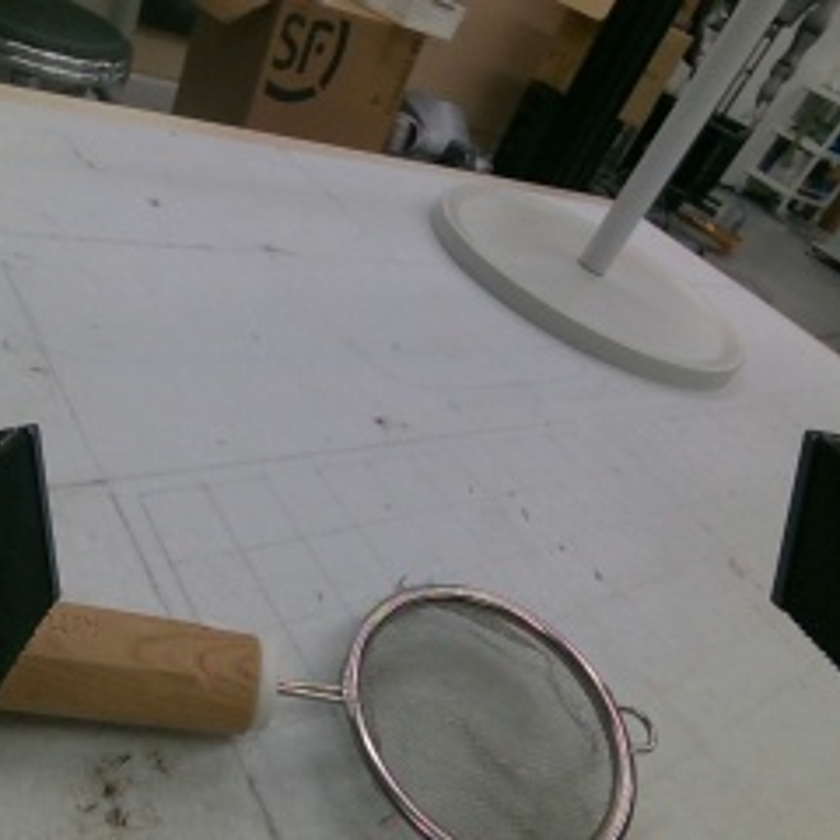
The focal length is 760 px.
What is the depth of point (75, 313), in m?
0.254
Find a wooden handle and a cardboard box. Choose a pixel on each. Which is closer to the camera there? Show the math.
Wooden handle: at (131, 670), depth ≈ 14.4 cm
Cardboard box: at (295, 71), depth ≈ 176.0 cm
Compare the depths: 14.4 < 176.0
Closer: wooden handle
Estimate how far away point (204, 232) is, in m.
0.337
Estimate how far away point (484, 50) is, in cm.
306.8
